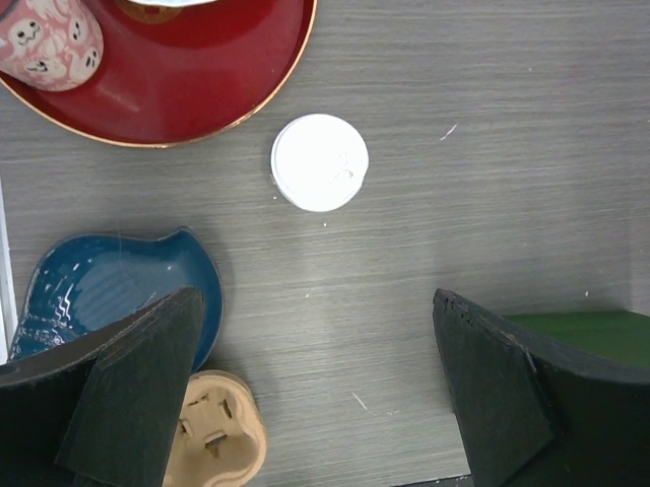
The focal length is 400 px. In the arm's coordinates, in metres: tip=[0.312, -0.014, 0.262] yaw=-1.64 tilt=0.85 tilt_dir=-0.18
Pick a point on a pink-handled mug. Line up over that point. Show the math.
Pink-handled mug: at (51, 38)
Spot straight below the gripper: (287, 256)
Gap right in the image ≈ -0.173 m
Gap up in the image ≈ 0.162 m
Image right, in the arm's axes = (cos(yaw), sin(yaw)) = (cos(-1.64), sin(-1.64)) = (-0.069, -0.998)
Image up, in the arm's axes = (-sin(yaw), cos(yaw)) = (0.998, -0.069)
Move = gap right × image right + gap up × image up = -0.173 × (-0.069, -0.998) + 0.162 × (0.998, -0.069) = (0.174, 0.161) m
Goal = tip + move = (0.312, -0.014) + (0.174, 0.161) = (0.486, 0.147) m
Distance to move = √(0.174² + 0.161²) = 0.237 m
Already lined up (within 0.02 m)? 0.237 ≥ 0.02, so no
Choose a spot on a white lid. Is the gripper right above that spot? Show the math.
White lid: at (319, 156)
Spot straight below the gripper: (287, 256)
Gap right in the image ≈ 0.028 m
Gap up in the image ≈ 0.092 m
Image right, in the arm's axes = (cos(yaw), sin(yaw)) = (cos(-1.64), sin(-1.64)) = (-0.069, -0.998)
Image up, in the arm's axes = (-sin(yaw), cos(yaw)) = (0.998, -0.069)
Move = gap right × image right + gap up × image up = 0.028 × (-0.069, -0.998) + 0.092 × (0.998, -0.069) = (0.090, -0.034) m
Goal = tip + move = (0.312, -0.014) + (0.090, -0.034) = (0.402, -0.048) m
Distance to move = √(0.090² + (-0.034)²) = 0.096 m
Lined up (within 0.02 m)? 0.096 ≥ 0.02, so no
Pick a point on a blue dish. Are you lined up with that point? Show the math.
Blue dish: at (93, 279)
Spot straight below the gripper: (287, 256)
Gap right in the image ≈ -0.170 m
Gap up in the image ≈ -0.019 m
Image right, in the arm's axes = (cos(yaw), sin(yaw)) = (cos(-1.64), sin(-1.64)) = (-0.069, -0.998)
Image up, in the arm's axes = (-sin(yaw), cos(yaw)) = (0.998, -0.069)
Move = gap right × image right + gap up × image up = -0.170 × (-0.069, -0.998) + (-0.019) × (0.998, -0.069) = (-0.007, 0.171) m
Goal = tip + move = (0.312, -0.014) + (-0.007, 0.171) = (0.305, 0.157) m
Distance to move = √((-0.007)² + 0.171²) = 0.171 m
Lined up (within 0.02 m)? 0.171 ≥ 0.02, so no
